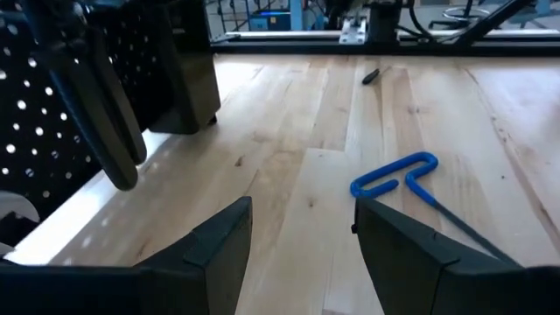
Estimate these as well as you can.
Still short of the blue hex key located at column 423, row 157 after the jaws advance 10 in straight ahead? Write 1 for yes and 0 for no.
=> 0
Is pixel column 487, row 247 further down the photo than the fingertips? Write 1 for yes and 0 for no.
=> 1
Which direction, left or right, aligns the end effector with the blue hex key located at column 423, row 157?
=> Right
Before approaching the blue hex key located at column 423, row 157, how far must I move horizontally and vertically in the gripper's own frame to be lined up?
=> 5.4 in right and 1.7 in down
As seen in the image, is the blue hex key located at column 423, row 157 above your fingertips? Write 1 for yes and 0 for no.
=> 1
